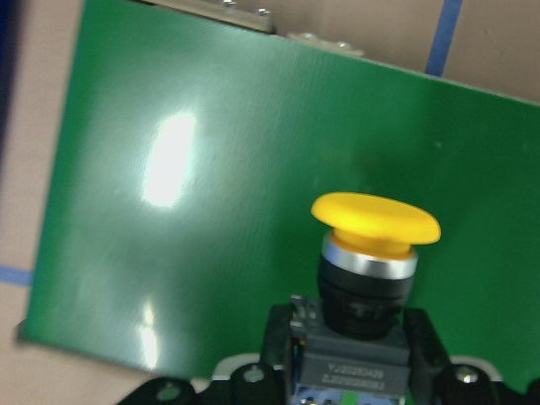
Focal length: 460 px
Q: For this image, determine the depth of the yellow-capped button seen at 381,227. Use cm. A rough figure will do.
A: 14 cm
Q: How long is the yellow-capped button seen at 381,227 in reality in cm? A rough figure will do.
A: 4 cm
